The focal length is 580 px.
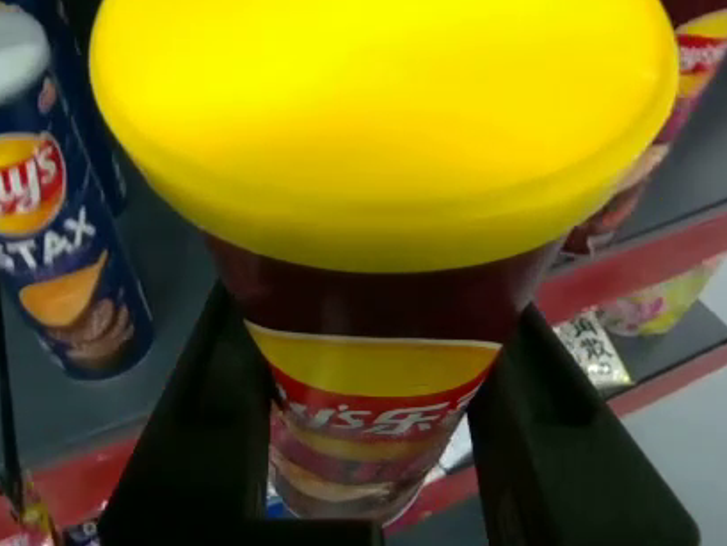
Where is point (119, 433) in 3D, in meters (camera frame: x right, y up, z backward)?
(-0.141, -0.093, -0.324)

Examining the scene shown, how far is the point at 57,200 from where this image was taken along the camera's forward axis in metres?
0.240

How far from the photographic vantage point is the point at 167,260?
1.337 feet

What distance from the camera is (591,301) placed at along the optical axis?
43.8 cm

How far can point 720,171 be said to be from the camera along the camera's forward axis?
493mm

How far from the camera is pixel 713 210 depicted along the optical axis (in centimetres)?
45.9

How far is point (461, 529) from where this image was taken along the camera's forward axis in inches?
42.93

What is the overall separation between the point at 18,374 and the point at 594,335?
0.758m

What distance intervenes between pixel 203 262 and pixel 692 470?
129.3 cm

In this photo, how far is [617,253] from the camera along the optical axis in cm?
42.9

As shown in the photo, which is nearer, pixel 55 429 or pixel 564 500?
pixel 564 500

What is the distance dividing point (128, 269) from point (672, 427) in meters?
1.384

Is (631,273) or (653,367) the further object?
(653,367)

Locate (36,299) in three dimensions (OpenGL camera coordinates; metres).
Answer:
(-0.164, -0.014, -0.276)

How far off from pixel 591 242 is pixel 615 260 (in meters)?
0.030

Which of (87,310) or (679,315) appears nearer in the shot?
(87,310)

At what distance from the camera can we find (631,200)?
1.265 ft
